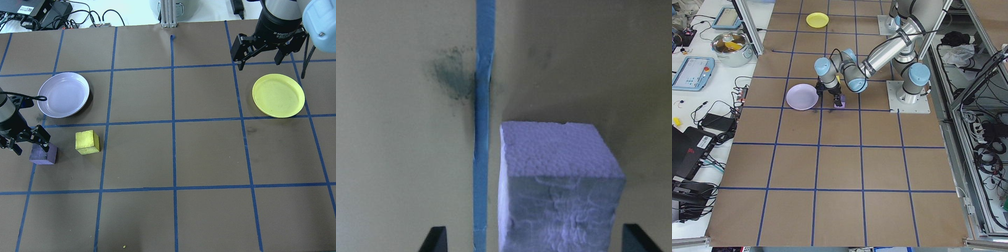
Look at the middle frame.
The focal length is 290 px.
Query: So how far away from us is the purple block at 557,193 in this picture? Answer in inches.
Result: roughly 5.2 in
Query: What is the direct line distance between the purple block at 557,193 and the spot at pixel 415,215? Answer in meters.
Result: roughly 0.126 m
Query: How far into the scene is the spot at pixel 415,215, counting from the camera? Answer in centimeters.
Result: roughly 21.3 cm
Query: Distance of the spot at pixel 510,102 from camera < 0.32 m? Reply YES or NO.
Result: YES
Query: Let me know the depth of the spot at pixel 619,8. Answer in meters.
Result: roughly 0.150 m
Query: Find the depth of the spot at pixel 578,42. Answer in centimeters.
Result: roughly 15.8 cm
